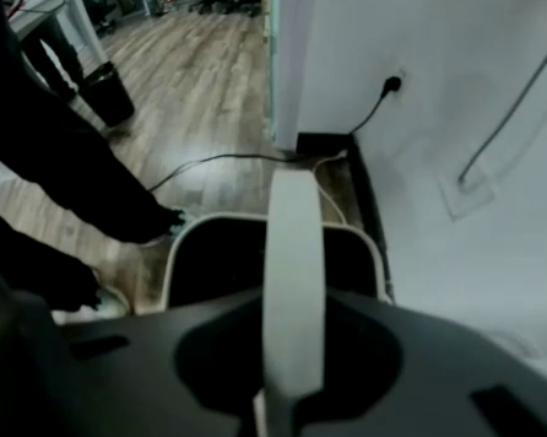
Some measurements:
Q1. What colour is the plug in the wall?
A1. The plug is black.

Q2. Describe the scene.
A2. A long pale object is held upright in a dark gripper above an open bin with a light rim, next to a wall. A person in dark trousers stands on the left, and a cable runs across the floor to a plug in the wall. Further back are another person's legs, a dark bin and a table.

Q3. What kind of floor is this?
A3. A wood-look plank floor

Q4. What distance separates pixel 304,43 from the camera? In cm, please. Reply in plain English.
A4. About 30.0 cm from the camera.

Q5. the depth at the wall socket at pixel 394,82? In cm, please. Reply in plain English.
A5. 30.0 cm from the camera.

Q6. Could you estimate how far pixel 378,217 is from the camera? In cm, please. Reply in plain English.
A6. It's about 47.4 cm away.

